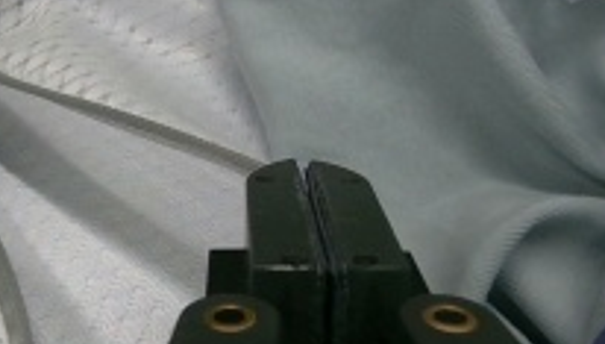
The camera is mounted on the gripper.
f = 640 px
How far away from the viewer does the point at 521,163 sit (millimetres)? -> Its depth is about 131 millimetres.
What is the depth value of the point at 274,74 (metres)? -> 0.16 metres from the camera.
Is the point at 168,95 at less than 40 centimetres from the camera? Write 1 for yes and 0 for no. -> 1
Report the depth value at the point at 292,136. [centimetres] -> Its depth is about 16 centimetres.
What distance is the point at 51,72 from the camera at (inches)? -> Roughly 7 inches from the viewpoint.
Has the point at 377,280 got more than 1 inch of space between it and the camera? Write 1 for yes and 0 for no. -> 1
